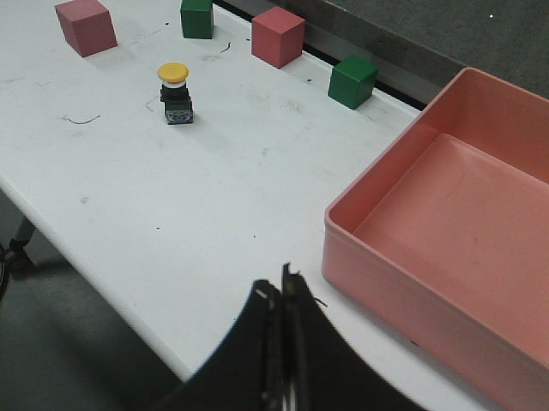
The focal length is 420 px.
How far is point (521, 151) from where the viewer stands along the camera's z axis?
0.535 metres

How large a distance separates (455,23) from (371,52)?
4.71 inches

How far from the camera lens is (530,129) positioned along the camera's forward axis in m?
0.511

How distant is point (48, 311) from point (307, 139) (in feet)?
3.158

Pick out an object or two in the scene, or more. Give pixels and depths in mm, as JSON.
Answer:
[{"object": "pink bin", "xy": [446, 248], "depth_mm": 467}, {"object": "button", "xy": [176, 95], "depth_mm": 542}]

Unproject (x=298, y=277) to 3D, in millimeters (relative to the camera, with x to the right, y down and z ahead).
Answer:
(7, 21, 110)

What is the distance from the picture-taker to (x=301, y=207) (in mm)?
499

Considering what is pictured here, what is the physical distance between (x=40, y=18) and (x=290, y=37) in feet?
1.419

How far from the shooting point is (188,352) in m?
0.385

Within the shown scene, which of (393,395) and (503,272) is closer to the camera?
(393,395)

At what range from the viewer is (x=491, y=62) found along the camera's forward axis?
1.791 ft

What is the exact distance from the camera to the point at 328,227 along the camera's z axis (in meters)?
0.364

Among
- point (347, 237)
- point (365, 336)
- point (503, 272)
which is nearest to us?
point (347, 237)

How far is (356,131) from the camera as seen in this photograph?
23.18 inches

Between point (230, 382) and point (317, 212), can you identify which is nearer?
point (230, 382)

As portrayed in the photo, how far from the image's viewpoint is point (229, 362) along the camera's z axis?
74 millimetres

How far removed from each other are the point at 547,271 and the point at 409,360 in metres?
0.196

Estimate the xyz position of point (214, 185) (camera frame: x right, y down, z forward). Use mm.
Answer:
(-69, -12, 513)
